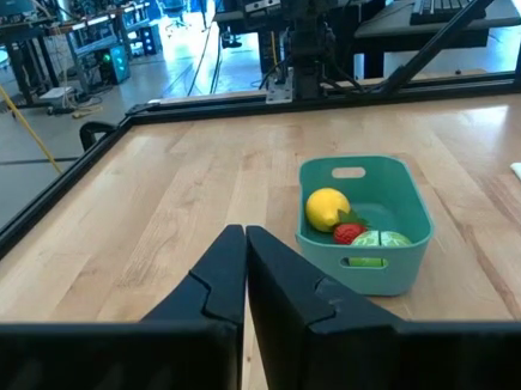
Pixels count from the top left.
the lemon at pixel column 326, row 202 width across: 42 mm
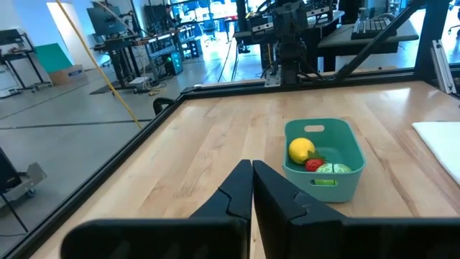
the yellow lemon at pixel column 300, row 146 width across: 36 mm
